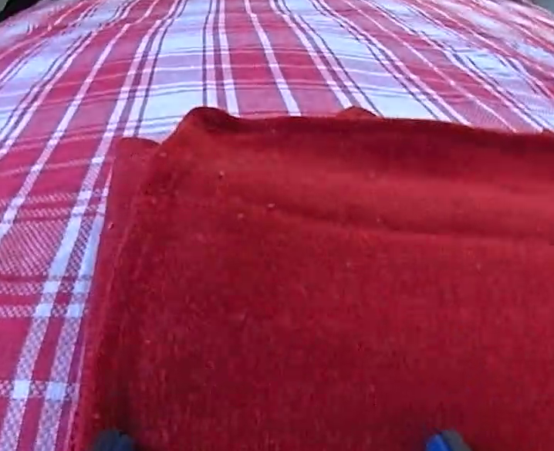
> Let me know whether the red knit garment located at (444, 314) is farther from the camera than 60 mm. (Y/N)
Y
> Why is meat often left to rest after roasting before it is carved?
Resting helps the meat keep its juices when it is cut.
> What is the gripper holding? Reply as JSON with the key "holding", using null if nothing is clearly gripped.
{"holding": null}
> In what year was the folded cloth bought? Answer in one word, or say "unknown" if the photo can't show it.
Unknown
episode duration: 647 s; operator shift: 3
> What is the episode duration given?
647 seconds
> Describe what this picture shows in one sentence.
A folded red cloth lies on a red and white plaid fabric surface, with two dark gripper tips at the bottom edge.
